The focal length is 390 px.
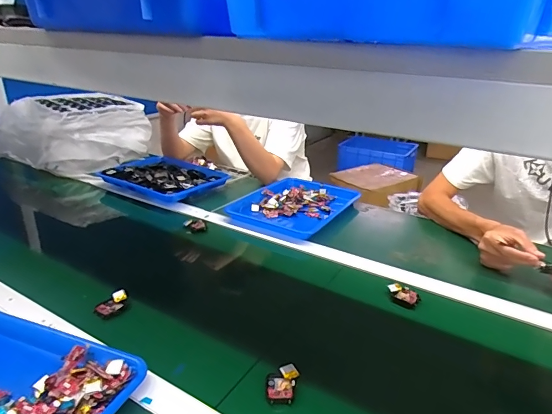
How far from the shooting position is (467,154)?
3.069 feet

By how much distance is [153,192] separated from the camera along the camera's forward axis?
1051mm

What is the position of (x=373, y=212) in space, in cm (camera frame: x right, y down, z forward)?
(25.2, 1.5, 100.3)

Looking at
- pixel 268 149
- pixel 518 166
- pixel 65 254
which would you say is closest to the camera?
pixel 518 166

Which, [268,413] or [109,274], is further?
[109,274]

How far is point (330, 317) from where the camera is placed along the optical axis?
0.967 m

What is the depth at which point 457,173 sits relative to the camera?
94.5 centimetres

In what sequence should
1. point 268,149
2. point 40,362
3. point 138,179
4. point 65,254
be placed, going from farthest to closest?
point 65,254 > point 268,149 > point 138,179 > point 40,362

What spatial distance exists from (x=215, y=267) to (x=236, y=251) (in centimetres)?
7.7

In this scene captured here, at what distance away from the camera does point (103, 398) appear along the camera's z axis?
470mm

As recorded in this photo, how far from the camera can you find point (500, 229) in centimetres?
75.6

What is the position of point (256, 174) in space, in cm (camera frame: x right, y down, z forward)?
(-5.7, -9.5, 114.4)

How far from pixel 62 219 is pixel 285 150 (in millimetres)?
745

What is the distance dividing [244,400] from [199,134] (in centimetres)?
97.0

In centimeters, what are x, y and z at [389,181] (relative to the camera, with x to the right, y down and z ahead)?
(68.5, -15.5, 235.1)

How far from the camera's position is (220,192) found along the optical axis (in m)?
1.102

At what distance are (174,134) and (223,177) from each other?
0.229 metres

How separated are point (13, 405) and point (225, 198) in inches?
27.69

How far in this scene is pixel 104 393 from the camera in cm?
47.3

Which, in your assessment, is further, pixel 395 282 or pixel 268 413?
pixel 395 282

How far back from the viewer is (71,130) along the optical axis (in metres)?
1.173

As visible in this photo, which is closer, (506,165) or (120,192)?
(506,165)

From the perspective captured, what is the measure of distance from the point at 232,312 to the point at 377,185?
122.8 cm
